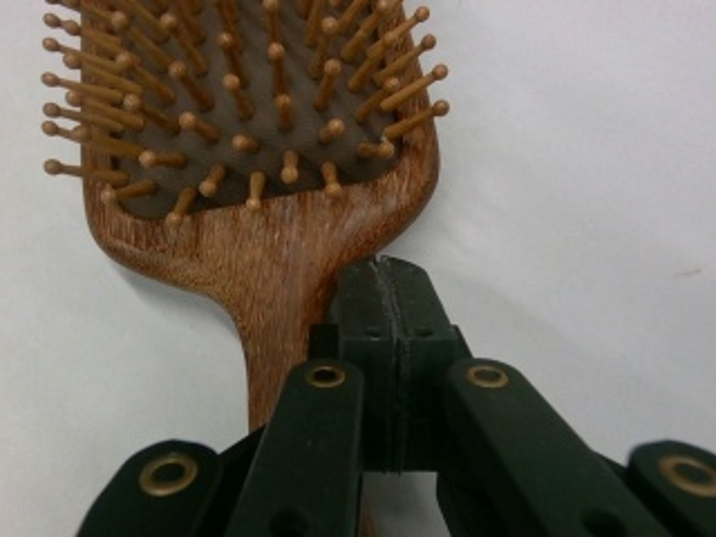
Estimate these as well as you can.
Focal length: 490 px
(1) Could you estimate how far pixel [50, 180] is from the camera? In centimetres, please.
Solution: 12.3 centimetres
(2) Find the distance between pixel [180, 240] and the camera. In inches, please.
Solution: 3.6 inches
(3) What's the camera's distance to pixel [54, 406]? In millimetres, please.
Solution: 105 millimetres
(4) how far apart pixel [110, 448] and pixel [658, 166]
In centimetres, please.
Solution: 14.8 centimetres
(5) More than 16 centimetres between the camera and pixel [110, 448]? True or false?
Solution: false
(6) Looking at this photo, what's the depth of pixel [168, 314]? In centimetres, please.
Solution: 11.3 centimetres
